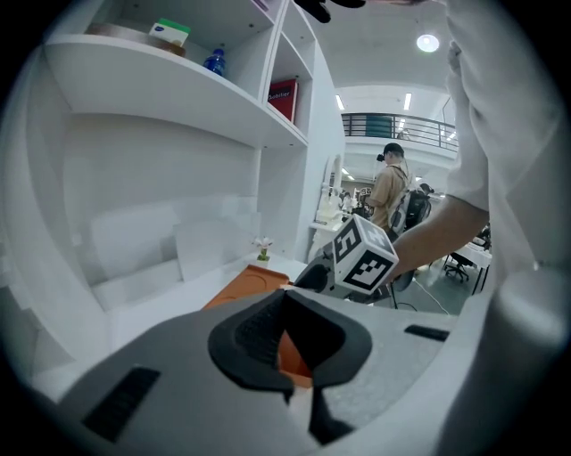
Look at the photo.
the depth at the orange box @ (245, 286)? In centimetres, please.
33.1 cm, roughly.
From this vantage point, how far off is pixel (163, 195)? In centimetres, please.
Around 32.0 cm.
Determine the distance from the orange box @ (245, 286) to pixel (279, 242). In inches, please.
Roughly 13.3 in.
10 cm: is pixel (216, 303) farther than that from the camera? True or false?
true
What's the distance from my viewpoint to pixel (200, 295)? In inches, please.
It's about 13.7 in away.
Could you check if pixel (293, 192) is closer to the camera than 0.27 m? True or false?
false
